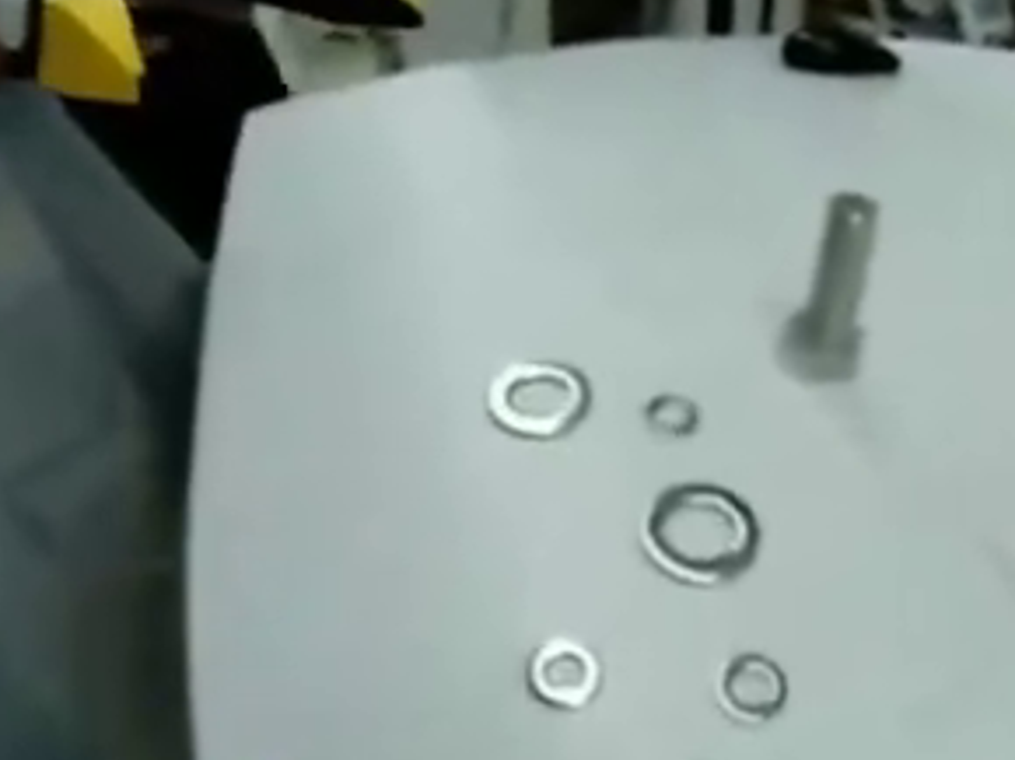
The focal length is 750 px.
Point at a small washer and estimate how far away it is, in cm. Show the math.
Pixel: (523, 380)
Endpoints: (488, 401), (589, 401)
Span in pixels = 589 − 488 = 101 px
Actual span ≈ 3.5 cm
Distance from the camera = focal length × actual span ÷ span in pixels = 750 × 3.5 ÷ 101 = 26.0 cm
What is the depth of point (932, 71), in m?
0.532
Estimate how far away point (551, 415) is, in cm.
24.8
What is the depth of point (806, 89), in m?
0.470
